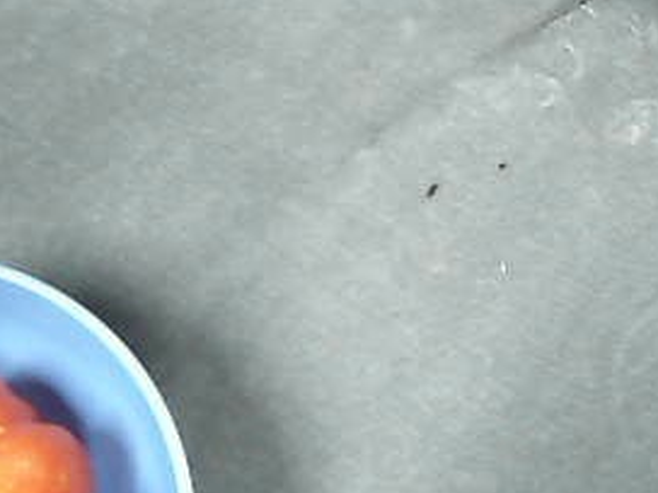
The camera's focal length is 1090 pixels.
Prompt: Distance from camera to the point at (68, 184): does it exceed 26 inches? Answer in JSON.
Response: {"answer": false}

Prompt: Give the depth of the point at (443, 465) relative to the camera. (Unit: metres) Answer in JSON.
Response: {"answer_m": 0.296}

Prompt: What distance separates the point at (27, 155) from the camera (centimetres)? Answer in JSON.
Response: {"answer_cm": 32.0}

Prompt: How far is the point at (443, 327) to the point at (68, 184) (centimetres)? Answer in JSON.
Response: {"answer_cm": 11.6}

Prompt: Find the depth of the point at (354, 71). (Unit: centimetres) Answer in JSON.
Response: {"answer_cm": 33.5}

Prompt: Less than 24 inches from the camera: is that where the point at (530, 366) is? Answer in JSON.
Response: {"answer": true}

